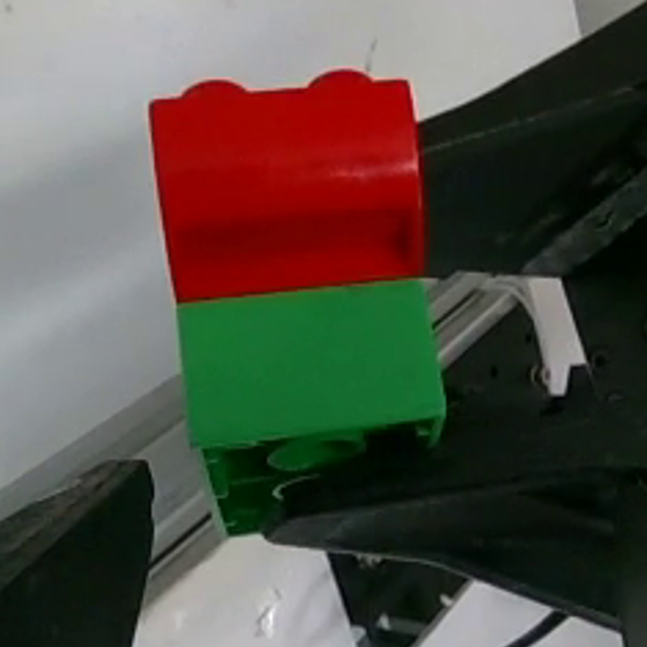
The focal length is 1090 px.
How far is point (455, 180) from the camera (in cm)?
17.0
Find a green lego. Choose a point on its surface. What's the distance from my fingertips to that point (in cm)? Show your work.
Where the fingertips would meet: at (374, 494), depth ≈ 14.9 cm
Green lego: at (298, 375), depth ≈ 13.5 cm
Ahead = object depth − fingertip depth = 13.5 − 14.9 = -1.4 cm
Right of the fingertips ≈ -0.9 cm
Down from the fingertips ≈ -1.6 cm
Total distance = √(ahead² + right² + down²) = √((-1.4)² + (-0.9)² + (-1.6)²) = 2.3 cm
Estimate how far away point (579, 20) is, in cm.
71.6
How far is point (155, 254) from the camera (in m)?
0.390
